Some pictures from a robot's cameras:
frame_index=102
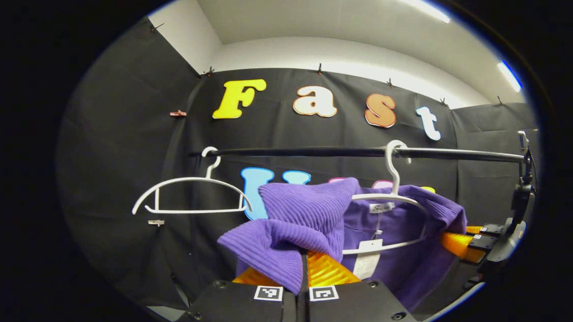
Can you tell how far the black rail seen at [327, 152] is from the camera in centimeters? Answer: 24.7 cm
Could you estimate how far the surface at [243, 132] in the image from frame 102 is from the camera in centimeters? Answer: 81.7 cm
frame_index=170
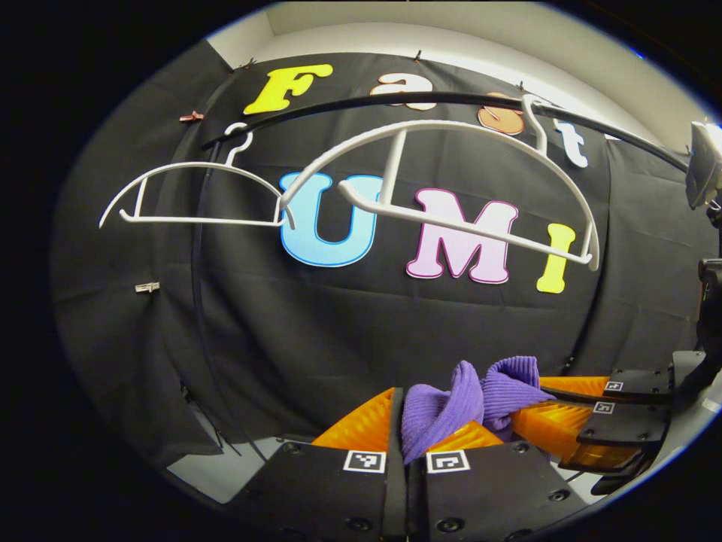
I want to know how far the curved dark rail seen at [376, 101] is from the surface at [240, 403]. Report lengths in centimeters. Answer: 102.4 cm
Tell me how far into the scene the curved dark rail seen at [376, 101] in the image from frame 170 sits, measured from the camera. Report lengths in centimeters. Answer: 20.0 cm
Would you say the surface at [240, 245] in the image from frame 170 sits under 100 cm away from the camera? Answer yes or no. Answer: Yes
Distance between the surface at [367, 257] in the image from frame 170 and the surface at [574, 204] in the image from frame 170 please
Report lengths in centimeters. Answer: 79.6 cm
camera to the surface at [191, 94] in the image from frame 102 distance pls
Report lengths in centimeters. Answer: 96.0 cm
